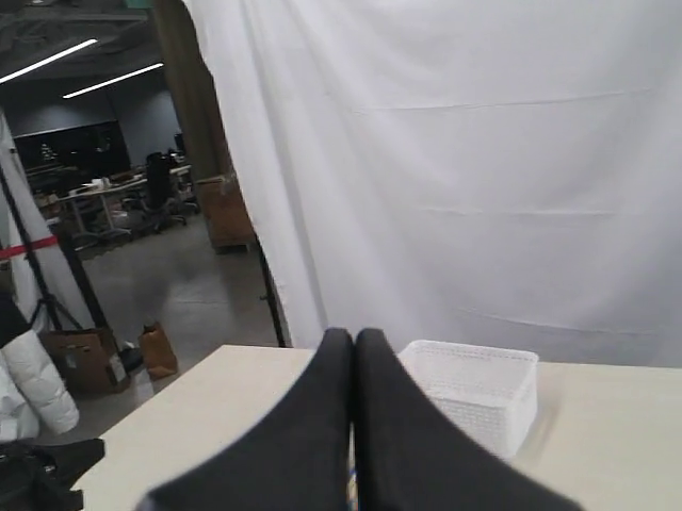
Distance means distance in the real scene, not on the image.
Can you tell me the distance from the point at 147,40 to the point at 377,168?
5205 millimetres

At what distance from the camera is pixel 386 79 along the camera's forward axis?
1.311 meters

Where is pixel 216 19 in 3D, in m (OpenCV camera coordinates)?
(-0.350, -0.616, 1.507)

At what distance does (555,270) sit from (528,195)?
0.190 m

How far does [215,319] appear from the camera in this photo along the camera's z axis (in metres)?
3.540

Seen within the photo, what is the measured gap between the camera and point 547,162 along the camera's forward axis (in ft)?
3.890

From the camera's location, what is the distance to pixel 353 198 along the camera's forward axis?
1.453m

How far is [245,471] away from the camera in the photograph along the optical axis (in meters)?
0.062

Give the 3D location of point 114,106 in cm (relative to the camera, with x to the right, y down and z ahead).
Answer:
(-253.8, -145.3, 596.4)

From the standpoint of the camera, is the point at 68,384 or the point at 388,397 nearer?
the point at 388,397

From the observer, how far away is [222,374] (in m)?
1.214

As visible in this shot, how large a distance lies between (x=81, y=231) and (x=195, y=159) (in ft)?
6.238

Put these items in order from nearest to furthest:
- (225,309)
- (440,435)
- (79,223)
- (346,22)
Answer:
(440,435) < (346,22) < (225,309) < (79,223)

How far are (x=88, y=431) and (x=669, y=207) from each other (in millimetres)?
2563

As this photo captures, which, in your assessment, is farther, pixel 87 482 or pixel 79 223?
pixel 79 223

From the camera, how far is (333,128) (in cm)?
142.0

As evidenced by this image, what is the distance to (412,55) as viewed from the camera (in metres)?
1.258

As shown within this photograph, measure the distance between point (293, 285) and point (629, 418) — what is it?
1010mm

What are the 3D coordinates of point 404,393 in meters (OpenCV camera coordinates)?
(0.011, 0.026, 0.087)

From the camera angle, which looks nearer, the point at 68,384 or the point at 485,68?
the point at 485,68

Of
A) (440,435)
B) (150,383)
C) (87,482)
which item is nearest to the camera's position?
(440,435)

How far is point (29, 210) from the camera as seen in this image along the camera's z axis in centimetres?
317.7

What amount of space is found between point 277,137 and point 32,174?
16.112 ft
